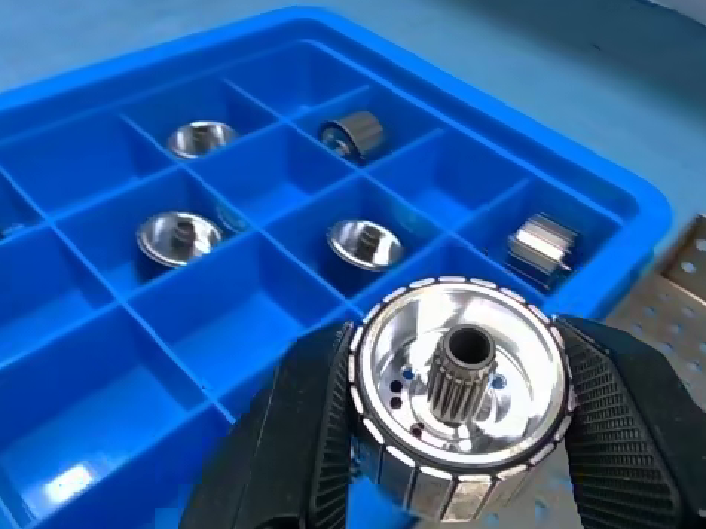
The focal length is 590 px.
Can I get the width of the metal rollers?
I'd say 1.3 inches.
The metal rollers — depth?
Roughly 3.2 inches from the viewpoint.
